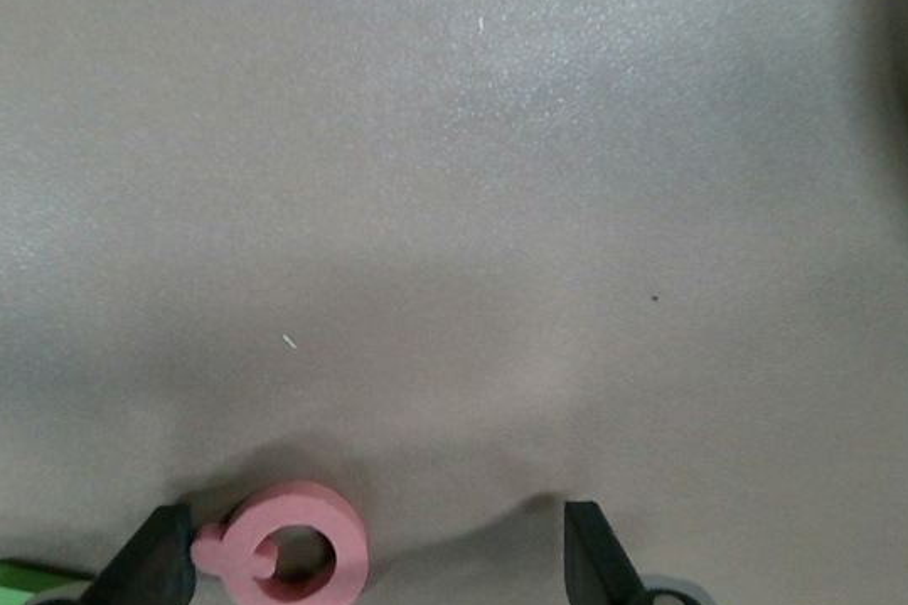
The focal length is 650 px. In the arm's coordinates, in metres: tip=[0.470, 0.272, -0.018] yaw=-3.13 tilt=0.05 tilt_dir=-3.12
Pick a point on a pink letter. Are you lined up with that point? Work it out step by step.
Pink letter: pixel (292, 555)
Spot straight below the gripper: (378, 516)
Offset right in the image ≈ -0.020 m
Offset up in the image ≈ -0.002 m
Image right, in the arm's axes = (cos(yaw), sin(yaw)) = (cos(-3.13), sin(-3.13)) = (-1.000, -0.012)
Image up, in the arm's axes = (-sin(yaw), cos(yaw)) = (0.012, -1.000)
Move = offset right × image right + offset up × image up = -0.020 × (-1.000, -0.012) + (-0.002) × (0.012, -1.000) = (0.020, 0.002) m
Target = tip + move = (0.470, 0.272) + (0.020, 0.002) = (0.490, 0.274) m
Length of the move = √(0.020² + 0.002²) = 0.02010 m
Lined up (within 0.02 m)? 0.02010 ≥ 0.02, so no
